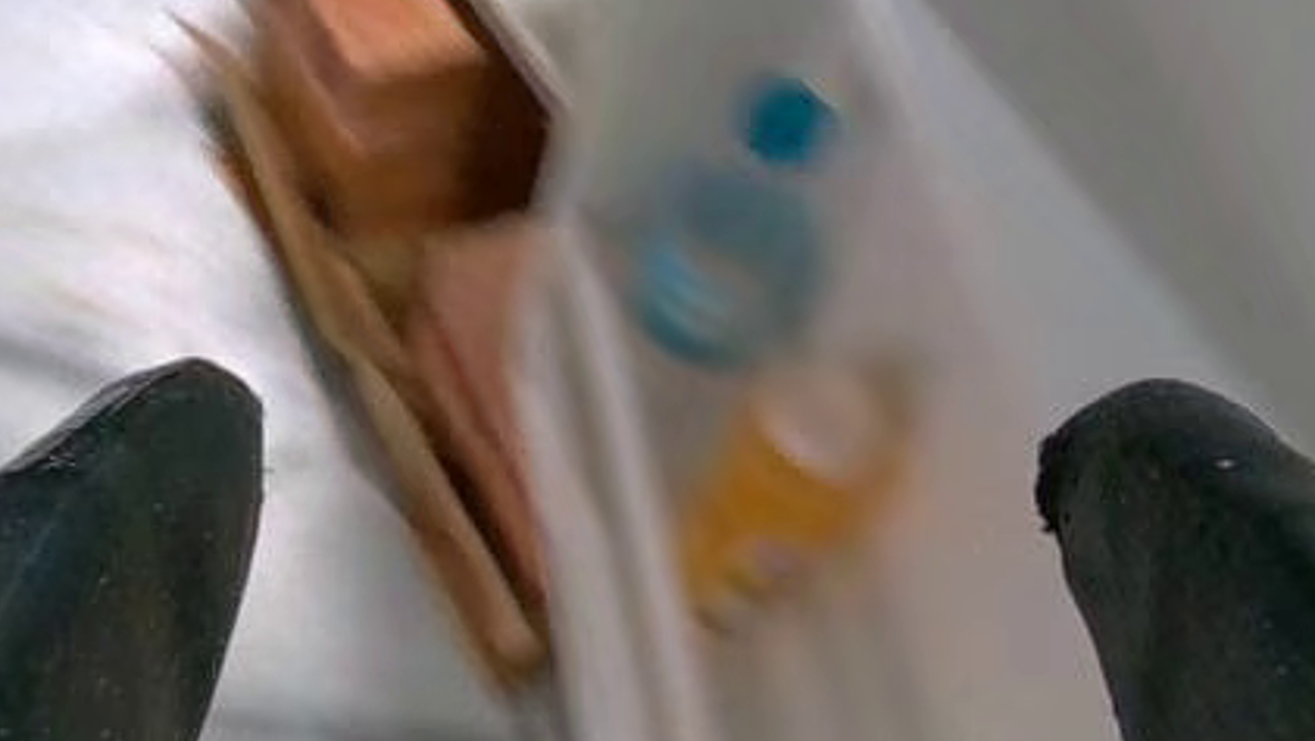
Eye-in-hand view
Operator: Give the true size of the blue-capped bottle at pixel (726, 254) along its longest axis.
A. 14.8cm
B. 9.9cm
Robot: B. 9.9cm
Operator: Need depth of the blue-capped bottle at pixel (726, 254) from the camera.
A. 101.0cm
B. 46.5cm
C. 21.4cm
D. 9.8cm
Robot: B. 46.5cm
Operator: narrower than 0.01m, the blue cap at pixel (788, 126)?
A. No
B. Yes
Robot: A. No
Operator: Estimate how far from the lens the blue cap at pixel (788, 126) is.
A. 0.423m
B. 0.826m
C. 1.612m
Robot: A. 0.423m
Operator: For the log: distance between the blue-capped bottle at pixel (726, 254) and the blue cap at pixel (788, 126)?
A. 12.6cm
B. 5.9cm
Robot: B. 5.9cm
